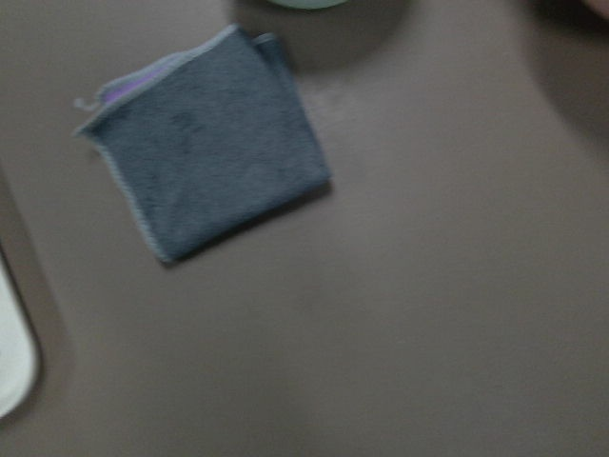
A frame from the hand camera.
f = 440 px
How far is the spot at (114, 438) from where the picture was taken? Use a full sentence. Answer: The estimated depth of the spot at (114, 438) from the camera is 27.4 cm.
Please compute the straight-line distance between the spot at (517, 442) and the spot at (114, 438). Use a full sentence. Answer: The distance separating the spot at (517, 442) and the spot at (114, 438) is roughly 24.4 cm.
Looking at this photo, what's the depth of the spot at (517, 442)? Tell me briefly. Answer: The camera depth at the spot at (517, 442) is 25.8 cm.
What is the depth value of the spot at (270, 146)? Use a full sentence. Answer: From the lens, the spot at (270, 146) is about 28.5 cm away.
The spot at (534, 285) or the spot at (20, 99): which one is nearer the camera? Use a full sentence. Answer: Of the spot at (534, 285) and the spot at (20, 99), the camera is closer to the spot at (534, 285).
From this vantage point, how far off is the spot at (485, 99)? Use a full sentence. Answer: The camera is separated from the spot at (485, 99) by 28.5 cm.
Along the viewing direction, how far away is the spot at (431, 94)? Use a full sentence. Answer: The camera sees the spot at (431, 94) at a depth of 28.9 cm.
